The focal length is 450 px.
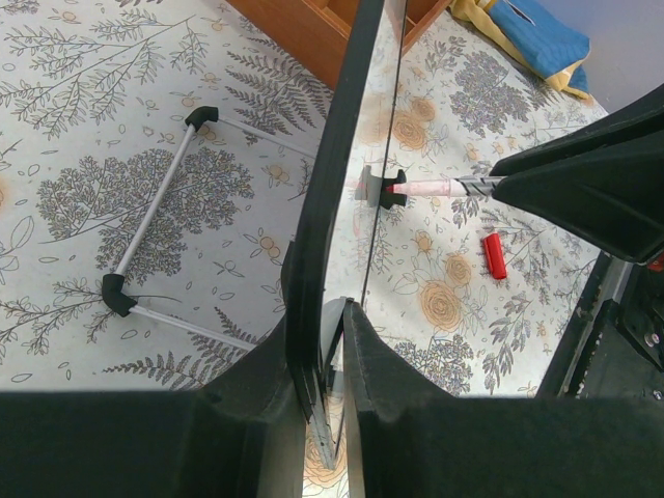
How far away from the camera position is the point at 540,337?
1.257 feet

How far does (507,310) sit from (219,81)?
0.300 metres

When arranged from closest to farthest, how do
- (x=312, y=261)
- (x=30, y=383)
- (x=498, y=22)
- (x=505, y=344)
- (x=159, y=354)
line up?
1. (x=312, y=261)
2. (x=30, y=383)
3. (x=159, y=354)
4. (x=505, y=344)
5. (x=498, y=22)

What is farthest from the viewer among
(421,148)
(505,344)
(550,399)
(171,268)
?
(421,148)

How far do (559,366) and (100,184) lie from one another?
15.07 inches

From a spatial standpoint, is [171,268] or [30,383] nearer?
[30,383]

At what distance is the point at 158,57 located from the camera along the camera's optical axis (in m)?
0.325

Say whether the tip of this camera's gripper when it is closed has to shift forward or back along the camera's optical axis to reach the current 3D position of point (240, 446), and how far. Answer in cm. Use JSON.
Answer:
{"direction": "back", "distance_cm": 10.2}

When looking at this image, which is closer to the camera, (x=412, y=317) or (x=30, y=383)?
(x=30, y=383)

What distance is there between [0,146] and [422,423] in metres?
0.299

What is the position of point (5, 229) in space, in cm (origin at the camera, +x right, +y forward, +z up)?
(-17.3, 23.5, 1.0)

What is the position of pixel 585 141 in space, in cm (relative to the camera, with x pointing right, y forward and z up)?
(12.2, 21.4, 5.2)

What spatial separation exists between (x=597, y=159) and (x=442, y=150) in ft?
0.769

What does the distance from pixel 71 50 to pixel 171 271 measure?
16.8 cm

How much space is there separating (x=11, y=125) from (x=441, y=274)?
0.309 metres

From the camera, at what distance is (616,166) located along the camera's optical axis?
0.199 metres

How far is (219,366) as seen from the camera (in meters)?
0.255

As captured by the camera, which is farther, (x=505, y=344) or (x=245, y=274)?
(x=505, y=344)

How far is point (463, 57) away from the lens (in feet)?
1.698

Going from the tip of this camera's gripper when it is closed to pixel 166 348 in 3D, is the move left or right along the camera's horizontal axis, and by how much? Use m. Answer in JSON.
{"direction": "left", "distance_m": 0.090}

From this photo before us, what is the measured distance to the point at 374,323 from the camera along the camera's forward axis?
314mm

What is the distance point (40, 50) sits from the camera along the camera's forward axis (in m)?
0.286

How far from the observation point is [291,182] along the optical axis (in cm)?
33.2

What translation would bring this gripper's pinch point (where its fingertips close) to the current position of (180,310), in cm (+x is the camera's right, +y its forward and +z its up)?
(-8.6, 10.9, -1.5)

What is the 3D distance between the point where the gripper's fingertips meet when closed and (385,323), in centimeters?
17.6

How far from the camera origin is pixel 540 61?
54.4 centimetres

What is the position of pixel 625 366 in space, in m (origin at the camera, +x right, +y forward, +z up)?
(0.275, 0.413, -0.111)
